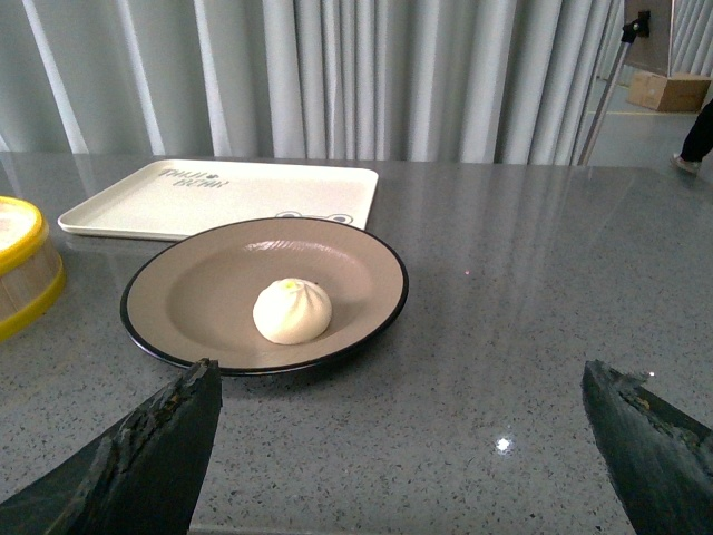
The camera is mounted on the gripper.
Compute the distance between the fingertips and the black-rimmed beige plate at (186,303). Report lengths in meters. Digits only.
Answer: 0.304
